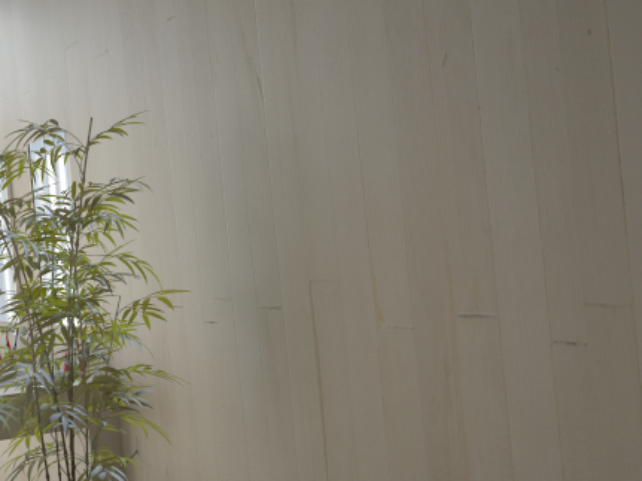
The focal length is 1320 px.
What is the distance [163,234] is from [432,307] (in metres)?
1.79

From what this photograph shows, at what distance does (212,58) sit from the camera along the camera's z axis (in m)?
4.22

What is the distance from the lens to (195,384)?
4589 millimetres

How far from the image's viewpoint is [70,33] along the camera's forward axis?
551cm

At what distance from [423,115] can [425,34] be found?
188 mm

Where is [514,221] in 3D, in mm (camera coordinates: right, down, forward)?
(415, -42, 2855)

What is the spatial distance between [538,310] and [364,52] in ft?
2.96

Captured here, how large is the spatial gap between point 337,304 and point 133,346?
1741 millimetres

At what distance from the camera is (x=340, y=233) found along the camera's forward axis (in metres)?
3.55

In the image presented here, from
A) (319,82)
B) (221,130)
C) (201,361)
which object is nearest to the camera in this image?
(319,82)

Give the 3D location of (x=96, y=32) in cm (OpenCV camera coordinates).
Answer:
(-90, -83, 522)

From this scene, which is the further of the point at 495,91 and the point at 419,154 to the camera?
the point at 419,154

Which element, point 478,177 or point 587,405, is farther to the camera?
point 478,177

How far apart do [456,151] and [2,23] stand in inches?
159

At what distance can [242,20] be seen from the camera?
13.1 ft

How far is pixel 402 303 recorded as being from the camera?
330 cm

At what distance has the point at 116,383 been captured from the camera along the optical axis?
12.7ft

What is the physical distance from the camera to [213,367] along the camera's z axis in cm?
443

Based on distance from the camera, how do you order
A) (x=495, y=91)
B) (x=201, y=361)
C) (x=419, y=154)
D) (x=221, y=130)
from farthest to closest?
(x=201, y=361) → (x=221, y=130) → (x=419, y=154) → (x=495, y=91)

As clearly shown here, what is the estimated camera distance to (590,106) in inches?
102

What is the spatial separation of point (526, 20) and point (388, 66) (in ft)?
1.87

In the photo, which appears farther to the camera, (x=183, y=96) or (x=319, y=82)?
(x=183, y=96)

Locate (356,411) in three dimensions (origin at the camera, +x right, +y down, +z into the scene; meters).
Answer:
(0.10, 0.46, 3.56)
